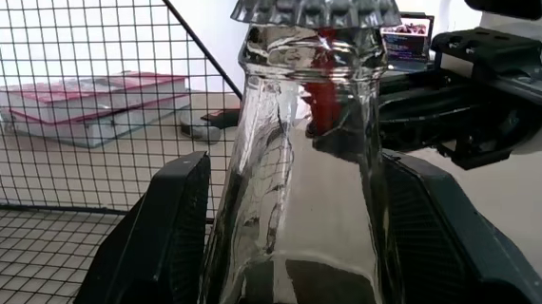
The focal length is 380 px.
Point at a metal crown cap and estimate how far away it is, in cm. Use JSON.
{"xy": [317, 3], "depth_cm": 6.8}
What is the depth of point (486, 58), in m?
0.150
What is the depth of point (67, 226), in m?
0.294
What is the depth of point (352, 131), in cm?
7.4
